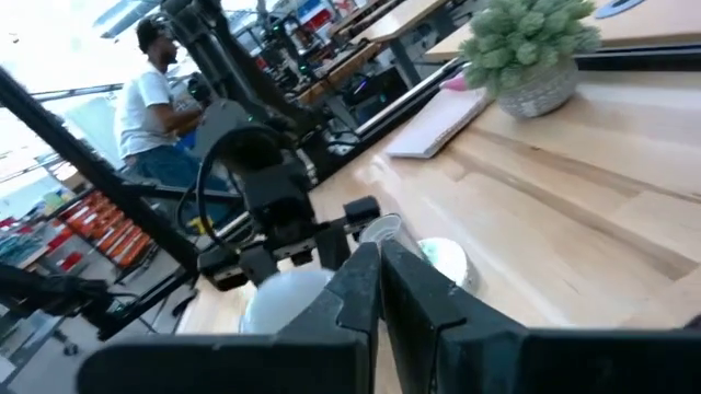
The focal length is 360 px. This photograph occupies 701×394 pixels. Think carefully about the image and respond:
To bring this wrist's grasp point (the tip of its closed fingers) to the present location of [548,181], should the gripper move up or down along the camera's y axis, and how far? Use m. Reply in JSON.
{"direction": "up", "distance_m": 0.035}

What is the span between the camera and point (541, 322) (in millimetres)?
238

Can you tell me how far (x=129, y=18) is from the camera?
14.564ft

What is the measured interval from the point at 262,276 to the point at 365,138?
46.2cm

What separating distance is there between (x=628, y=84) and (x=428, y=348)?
45.0cm

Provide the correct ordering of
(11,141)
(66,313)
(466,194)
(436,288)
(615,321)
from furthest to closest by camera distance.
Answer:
1. (11,141)
2. (66,313)
3. (466,194)
4. (615,321)
5. (436,288)

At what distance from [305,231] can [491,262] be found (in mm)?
168

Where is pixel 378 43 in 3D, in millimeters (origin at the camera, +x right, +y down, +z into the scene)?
(145, -890, 2038)

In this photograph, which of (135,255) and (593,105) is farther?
(135,255)

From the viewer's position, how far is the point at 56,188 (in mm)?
3498

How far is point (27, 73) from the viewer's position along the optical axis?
3.757 meters

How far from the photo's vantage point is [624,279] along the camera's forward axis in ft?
0.746

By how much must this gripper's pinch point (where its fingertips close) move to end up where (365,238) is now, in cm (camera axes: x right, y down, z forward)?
(0.0, 1.5, 20.0)

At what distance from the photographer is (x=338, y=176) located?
0.695 metres

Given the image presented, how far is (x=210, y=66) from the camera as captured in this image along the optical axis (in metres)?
0.441

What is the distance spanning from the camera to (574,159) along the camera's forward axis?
342 mm

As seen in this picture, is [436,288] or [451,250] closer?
[436,288]

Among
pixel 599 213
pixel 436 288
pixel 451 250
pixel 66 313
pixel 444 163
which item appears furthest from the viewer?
pixel 66 313

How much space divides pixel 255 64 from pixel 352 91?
1920 mm

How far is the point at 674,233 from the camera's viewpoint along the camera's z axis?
0.760ft

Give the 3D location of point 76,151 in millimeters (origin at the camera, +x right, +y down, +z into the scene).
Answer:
(-495, -84, 632)

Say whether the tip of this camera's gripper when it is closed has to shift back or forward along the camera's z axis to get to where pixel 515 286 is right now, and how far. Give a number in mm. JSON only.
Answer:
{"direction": "forward", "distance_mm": 162}

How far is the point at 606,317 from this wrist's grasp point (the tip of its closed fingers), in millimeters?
188

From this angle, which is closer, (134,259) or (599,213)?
(599,213)

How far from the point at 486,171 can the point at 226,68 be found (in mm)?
342

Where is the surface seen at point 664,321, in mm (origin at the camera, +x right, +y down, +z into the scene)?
(174, 68, 197)
